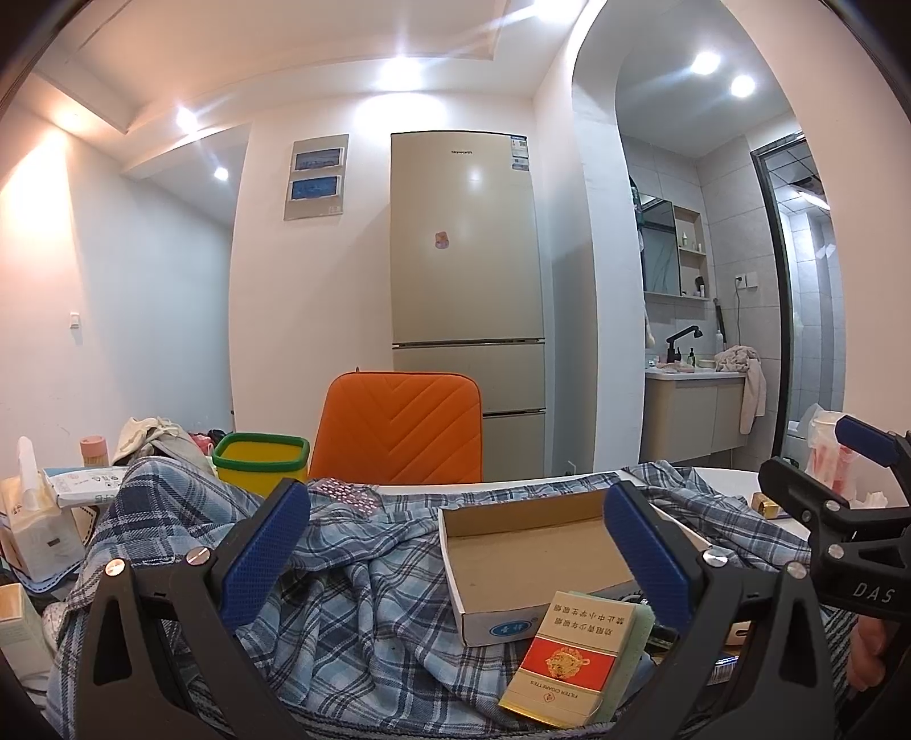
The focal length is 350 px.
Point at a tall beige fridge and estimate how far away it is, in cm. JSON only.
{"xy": [466, 266], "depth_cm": 113.1}
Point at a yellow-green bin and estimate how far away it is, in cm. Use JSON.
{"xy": [273, 463], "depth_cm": 39.6}
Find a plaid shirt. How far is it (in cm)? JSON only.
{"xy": [356, 643], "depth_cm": 20.7}
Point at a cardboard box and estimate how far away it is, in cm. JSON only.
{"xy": [511, 556], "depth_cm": 33.9}
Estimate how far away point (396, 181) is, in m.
1.08
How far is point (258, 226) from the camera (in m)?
1.50
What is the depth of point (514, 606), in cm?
25.8
